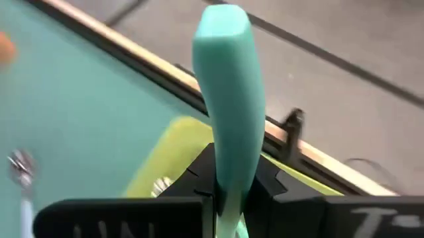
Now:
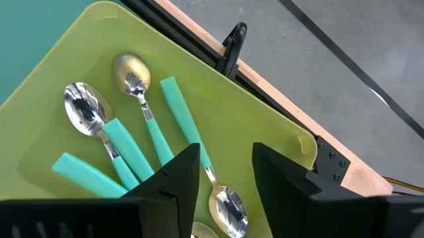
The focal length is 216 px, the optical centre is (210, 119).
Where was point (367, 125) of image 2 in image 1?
out of view
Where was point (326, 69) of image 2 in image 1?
[402, 118]
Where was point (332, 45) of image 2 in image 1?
[403, 92]
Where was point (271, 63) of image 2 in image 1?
[332, 121]
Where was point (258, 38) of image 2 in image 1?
[312, 99]
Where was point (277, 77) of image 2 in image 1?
[342, 134]
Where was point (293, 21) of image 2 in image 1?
[348, 76]
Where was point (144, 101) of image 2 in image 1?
hidden
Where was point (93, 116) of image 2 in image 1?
hidden
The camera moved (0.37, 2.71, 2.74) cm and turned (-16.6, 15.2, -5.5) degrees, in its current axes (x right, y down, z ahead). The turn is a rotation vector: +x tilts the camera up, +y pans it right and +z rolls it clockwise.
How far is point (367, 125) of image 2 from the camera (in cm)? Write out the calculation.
Same point in image 1: out of view, so can't triangulate
Estimated depth ≈ 142.3 cm
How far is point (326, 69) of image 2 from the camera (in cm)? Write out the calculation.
Same point in image 1: (402, 118)
Lens distortion: small
Corrected for the turn = (402, 118) rotated by (16.6, -15.2, 5.5) degrees = (323, 73)
Parallax in y = 73 - 69 = 4 px, too small to triangulate
Estimated depth ≈ 139.1 cm
